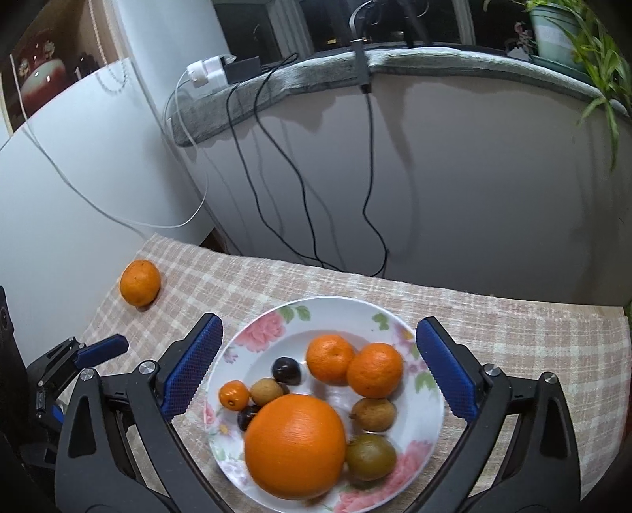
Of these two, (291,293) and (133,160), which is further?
(133,160)

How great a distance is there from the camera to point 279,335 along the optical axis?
0.198 m

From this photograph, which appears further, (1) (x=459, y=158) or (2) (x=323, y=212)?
(2) (x=323, y=212)

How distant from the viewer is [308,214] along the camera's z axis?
1.543 ft

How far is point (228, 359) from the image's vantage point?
0.596ft

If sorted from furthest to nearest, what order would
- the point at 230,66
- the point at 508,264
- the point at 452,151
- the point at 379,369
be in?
the point at 508,264 → the point at 230,66 → the point at 452,151 → the point at 379,369

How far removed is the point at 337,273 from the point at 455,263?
27.9cm

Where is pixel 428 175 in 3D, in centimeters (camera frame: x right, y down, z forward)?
(15.7, -10.5, 31.0)

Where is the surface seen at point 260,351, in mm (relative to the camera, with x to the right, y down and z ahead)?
(-49, 88, 192)

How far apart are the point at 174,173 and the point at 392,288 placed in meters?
0.535

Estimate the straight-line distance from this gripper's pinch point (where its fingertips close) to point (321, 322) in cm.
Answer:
7.1

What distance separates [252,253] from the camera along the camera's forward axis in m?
0.673

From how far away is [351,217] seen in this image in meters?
0.433

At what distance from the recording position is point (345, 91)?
0.871 feet

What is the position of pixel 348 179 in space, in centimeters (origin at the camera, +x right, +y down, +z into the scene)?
(4.9, -11.1, 37.4)

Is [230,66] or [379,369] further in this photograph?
[230,66]

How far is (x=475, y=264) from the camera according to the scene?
384 mm

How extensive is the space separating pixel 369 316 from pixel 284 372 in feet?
0.263

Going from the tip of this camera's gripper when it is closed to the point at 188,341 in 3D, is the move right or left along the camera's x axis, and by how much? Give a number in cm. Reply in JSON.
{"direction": "left", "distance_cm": 5.3}

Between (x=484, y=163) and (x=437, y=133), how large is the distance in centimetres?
7.8

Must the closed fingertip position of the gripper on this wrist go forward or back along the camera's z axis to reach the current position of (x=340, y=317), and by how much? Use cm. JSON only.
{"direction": "forward", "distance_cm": 6.2}

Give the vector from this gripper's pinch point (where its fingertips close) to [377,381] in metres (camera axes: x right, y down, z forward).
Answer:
(0.036, 0.045, 0.001)

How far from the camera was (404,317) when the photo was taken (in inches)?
8.01

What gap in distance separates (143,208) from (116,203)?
0.072 metres

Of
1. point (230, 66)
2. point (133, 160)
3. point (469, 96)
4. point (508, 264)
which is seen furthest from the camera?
point (133, 160)

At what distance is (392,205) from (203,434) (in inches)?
15.77

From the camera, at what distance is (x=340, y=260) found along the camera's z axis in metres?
0.541
